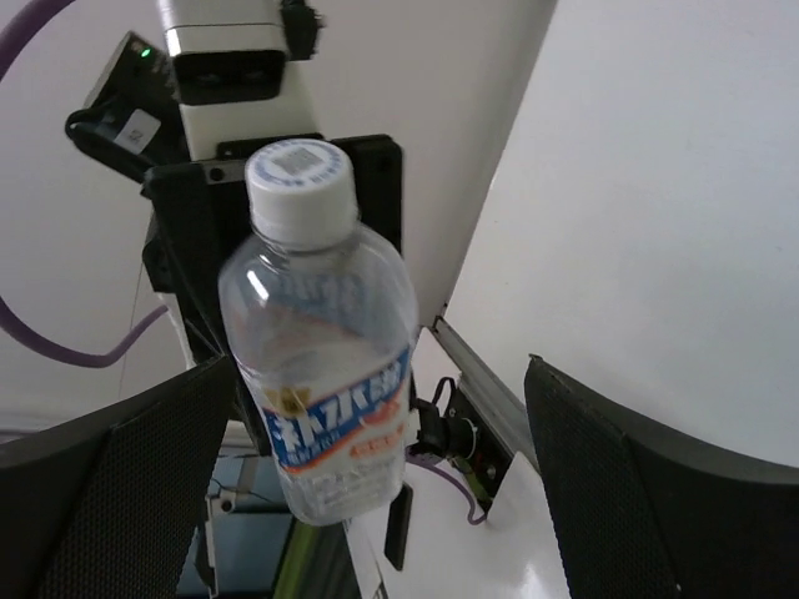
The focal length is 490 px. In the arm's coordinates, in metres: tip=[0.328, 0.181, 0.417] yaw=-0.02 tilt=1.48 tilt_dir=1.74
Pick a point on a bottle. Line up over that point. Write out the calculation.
Bottle: at (327, 374)
Where the gripper would land: right of the picture
Offset right in the picture: about -0.027 m
Offset up in the picture: about 0.002 m
Picture right, in the arm's axes = (cos(yaw), sin(yaw)) = (cos(-0.02), sin(-0.02)) = (1.000, -0.020)
Picture up, in the arm's axes = (-sin(yaw), cos(yaw)) = (0.020, 1.000)
Move = offset right * picture right + offset up * picture up = -0.027 * (1.000, -0.020) + 0.002 * (0.020, 1.000) = (-0.027, 0.003) m
New position = tip + move = (0.328, 0.181) + (-0.027, 0.003) = (0.301, 0.184) m
Length of the move = sqrt((-0.027)^2 + 0.003^2) = 0.027 m
Lined up already (within 0.02 m)? 0.027 >= 0.02, so no
